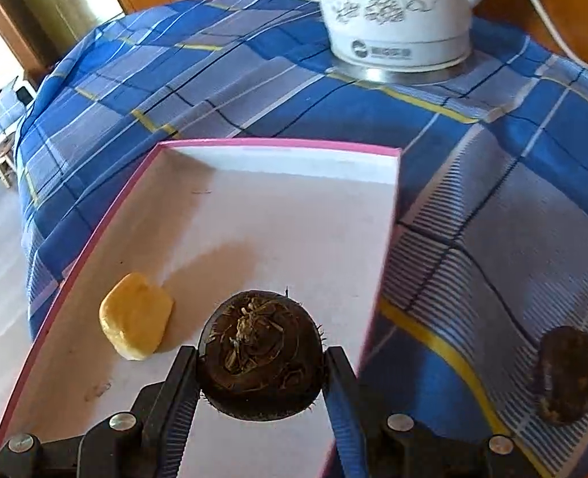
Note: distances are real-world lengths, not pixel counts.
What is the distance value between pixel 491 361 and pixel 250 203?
179mm

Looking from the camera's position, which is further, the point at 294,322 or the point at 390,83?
the point at 390,83

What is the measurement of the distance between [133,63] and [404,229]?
569 mm

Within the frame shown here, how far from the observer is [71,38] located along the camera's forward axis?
2947mm

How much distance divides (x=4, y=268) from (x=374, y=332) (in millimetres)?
1652

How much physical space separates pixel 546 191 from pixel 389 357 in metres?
0.161

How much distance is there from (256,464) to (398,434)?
0.101 metres

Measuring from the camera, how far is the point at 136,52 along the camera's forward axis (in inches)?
22.14

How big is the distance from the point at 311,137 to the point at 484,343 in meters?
0.197

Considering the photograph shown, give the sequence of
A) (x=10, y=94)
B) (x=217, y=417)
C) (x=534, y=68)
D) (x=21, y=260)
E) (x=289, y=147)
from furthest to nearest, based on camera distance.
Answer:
(x=10, y=94) → (x=21, y=260) → (x=534, y=68) → (x=289, y=147) → (x=217, y=417)

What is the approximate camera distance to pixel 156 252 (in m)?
0.233

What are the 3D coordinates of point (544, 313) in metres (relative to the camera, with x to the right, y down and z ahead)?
(0.140, 0.038, 0.156)

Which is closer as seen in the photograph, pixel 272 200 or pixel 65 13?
pixel 272 200

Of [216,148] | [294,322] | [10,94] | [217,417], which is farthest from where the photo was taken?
[10,94]

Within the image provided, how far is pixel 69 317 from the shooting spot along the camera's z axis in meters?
0.200

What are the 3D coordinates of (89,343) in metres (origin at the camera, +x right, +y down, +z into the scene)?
(-0.137, 0.069, 0.199)

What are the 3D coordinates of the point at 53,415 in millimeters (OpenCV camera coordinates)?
(-157, 116, 170)

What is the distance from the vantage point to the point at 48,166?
0.377 metres

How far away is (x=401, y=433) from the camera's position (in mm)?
73

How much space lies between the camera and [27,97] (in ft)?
4.878

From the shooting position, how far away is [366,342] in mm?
139

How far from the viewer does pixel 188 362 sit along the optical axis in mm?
102

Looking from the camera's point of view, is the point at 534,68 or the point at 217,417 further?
the point at 534,68
